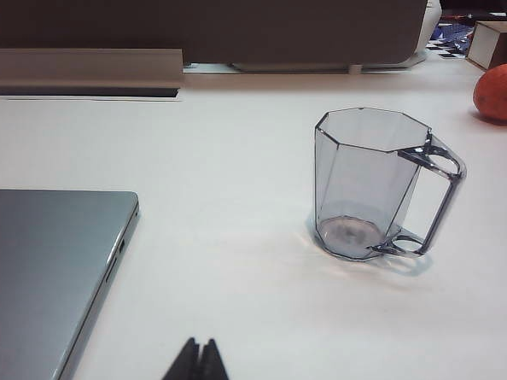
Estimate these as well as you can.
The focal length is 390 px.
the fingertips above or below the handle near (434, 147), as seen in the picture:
below
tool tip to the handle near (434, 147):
0.23 meters
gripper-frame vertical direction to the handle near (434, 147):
down
